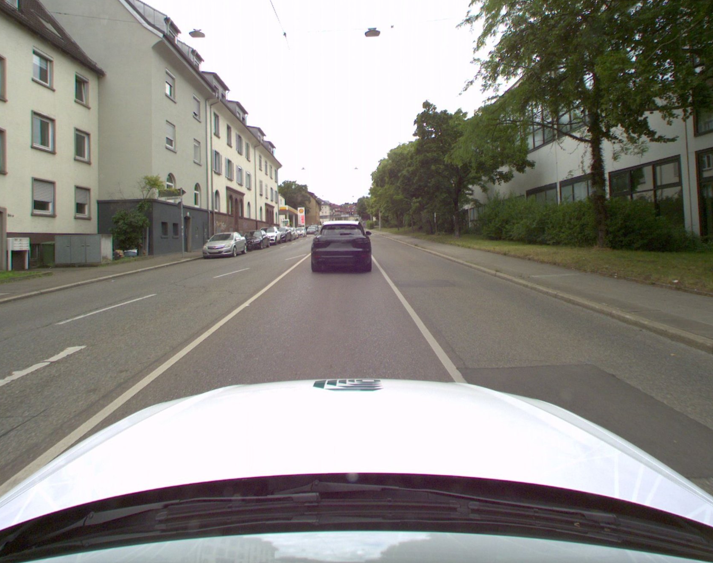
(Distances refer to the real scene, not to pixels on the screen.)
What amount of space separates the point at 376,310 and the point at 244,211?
36.3 meters

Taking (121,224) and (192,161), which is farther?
(192,161)

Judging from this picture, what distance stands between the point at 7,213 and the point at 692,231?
26.0 m

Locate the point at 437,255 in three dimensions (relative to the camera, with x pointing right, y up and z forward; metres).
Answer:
(3.78, 1.30, 19.60)

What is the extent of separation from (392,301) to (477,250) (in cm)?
1227

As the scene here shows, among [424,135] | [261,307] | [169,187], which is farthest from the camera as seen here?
[424,135]

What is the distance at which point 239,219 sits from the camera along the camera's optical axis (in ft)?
126

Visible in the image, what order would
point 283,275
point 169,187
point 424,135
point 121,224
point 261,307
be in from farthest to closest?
point 424,135
point 169,187
point 121,224
point 283,275
point 261,307

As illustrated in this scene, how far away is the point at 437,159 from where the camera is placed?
25.9 metres

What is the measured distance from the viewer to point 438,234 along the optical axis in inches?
1432

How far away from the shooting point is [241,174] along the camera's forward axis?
39.7 meters

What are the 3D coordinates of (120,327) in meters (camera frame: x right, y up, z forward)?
(-3.77, -0.71, 6.57)

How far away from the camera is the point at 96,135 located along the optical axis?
21.0 metres

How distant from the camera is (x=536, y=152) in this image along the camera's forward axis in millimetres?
26516

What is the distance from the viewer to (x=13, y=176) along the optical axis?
15.8m

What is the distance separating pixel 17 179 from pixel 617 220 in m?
23.2

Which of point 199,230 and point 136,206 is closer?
point 136,206

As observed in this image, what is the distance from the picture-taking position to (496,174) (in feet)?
97.9

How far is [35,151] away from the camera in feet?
55.3

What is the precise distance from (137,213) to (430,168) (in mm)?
19964

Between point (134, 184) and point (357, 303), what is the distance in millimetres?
18847

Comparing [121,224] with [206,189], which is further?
[206,189]

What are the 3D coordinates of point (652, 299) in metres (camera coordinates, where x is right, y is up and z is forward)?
(5.06, -0.26, 7.37)
